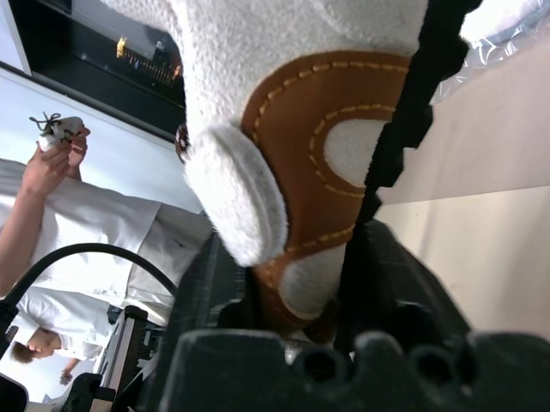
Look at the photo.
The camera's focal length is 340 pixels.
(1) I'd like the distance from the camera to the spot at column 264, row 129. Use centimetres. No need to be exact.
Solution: The spot at column 264, row 129 appears at a camera distance of 6 centimetres.
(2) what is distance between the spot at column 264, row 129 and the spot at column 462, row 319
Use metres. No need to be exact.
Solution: The spot at column 462, row 319 lies at a distance from the spot at column 264, row 129 of about 0.05 metres.
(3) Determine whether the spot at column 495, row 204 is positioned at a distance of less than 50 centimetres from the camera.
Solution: yes
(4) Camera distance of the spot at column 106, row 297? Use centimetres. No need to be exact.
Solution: The spot at column 106, row 297 is at a depth of 89 centimetres.
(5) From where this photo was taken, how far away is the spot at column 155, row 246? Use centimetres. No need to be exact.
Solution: From the lens, the spot at column 155, row 246 is about 91 centimetres away.
